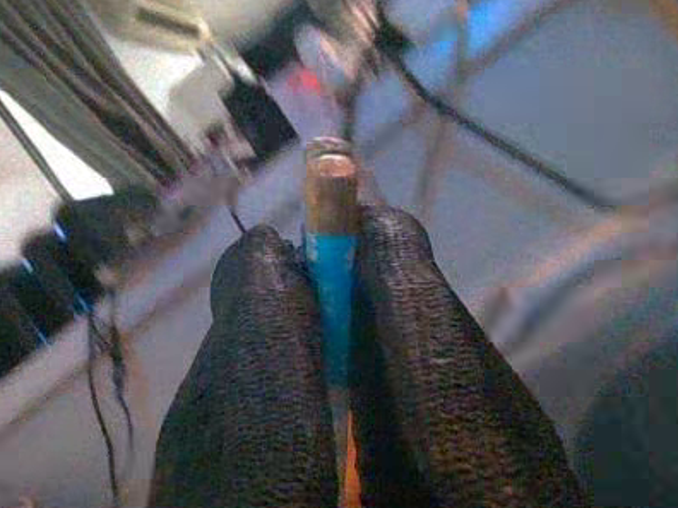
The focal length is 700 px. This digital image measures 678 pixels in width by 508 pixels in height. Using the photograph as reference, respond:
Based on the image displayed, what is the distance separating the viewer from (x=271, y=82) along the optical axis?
606 millimetres

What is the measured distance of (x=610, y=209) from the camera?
523 millimetres

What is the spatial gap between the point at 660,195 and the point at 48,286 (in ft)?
1.820

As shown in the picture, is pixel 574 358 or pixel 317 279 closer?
pixel 317 279

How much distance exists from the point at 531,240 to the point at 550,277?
32 millimetres

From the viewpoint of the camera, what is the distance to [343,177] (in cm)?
8.4

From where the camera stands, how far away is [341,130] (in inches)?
20.59

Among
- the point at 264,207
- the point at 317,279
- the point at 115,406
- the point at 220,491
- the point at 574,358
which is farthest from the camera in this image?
the point at 115,406

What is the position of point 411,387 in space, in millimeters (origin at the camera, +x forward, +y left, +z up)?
(66, -7, -12)

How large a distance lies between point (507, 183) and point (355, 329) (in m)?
0.464

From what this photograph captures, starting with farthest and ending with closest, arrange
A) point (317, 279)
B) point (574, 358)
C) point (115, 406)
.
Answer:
point (115, 406)
point (574, 358)
point (317, 279)

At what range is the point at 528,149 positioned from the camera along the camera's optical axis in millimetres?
521

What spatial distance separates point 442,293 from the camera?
7.7 centimetres

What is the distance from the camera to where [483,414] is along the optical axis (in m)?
0.064

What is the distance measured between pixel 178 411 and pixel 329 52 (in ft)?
1.677

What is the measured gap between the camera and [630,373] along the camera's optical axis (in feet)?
1.445

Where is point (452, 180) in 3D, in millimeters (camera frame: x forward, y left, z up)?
(533, -85, 56)

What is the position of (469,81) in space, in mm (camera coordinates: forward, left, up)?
(517, -97, 129)

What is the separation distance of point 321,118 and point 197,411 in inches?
21.40

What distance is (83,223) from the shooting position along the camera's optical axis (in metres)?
0.652

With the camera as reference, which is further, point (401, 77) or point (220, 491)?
point (401, 77)

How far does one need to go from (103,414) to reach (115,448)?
35mm

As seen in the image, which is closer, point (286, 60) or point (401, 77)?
point (401, 77)
